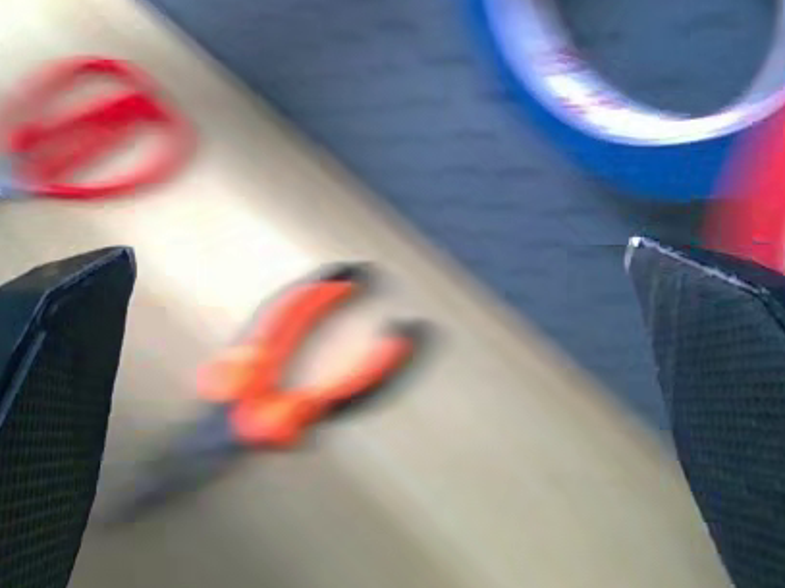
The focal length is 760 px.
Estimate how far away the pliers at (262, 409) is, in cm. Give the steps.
Physical size ≈ 5.0 cm
Edge pixels: (226, 350), (287, 448)
Size in pixels = sqrt((287 - 226)^2 + (448 - 350)^2) = 115 px
Depth = focal length * physical size / size in pixels = 760 * 5.0 / 115 = 33.0 cm
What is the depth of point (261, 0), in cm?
38.7
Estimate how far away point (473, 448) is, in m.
0.32
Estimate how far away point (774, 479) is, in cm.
7.2
